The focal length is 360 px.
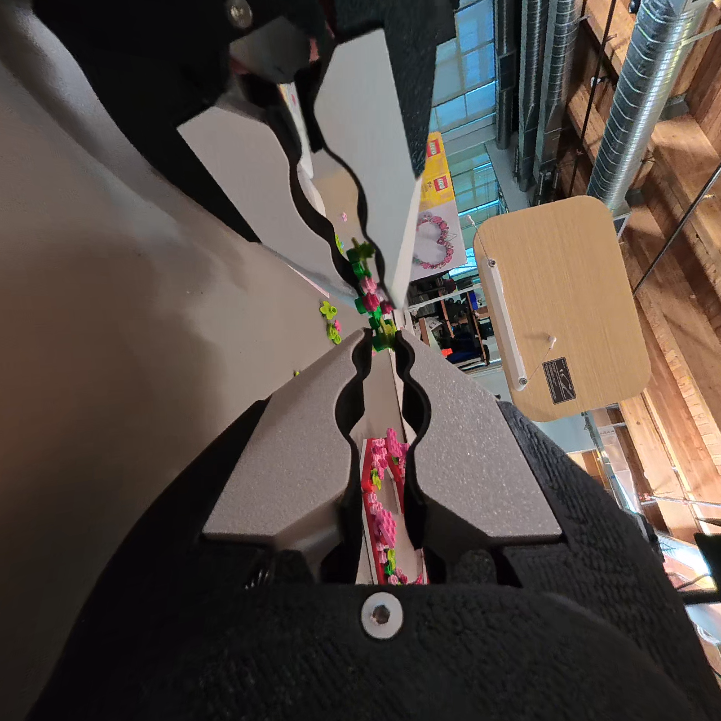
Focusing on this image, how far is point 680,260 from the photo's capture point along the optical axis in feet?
13.203

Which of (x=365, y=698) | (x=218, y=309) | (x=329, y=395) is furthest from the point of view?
(x=218, y=309)

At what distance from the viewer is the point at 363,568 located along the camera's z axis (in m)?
0.238

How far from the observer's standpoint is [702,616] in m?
3.628

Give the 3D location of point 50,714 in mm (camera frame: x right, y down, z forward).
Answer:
(-38, 44, 47)

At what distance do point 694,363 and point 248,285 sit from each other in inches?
202.80

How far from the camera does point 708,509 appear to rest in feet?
14.005

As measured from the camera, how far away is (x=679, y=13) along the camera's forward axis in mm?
2108

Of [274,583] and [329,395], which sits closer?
[274,583]

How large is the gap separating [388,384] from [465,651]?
39.0 centimetres

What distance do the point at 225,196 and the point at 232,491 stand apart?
9.7 centimetres

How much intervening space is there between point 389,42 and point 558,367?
0.571m

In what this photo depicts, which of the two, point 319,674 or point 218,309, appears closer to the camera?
point 319,674

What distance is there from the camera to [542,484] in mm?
70

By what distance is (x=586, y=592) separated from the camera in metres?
0.053

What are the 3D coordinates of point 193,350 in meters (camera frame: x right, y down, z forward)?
(-0.065, -0.004, 0.149)

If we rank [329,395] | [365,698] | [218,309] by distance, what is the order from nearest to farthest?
[365,698] → [329,395] → [218,309]

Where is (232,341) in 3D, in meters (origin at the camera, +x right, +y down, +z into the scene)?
(-0.059, -0.008, 0.174)

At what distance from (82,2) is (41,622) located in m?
0.139

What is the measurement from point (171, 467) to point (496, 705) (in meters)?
0.115

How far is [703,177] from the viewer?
3113 millimetres

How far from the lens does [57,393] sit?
10.0 cm

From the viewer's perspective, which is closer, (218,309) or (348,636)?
(348,636)
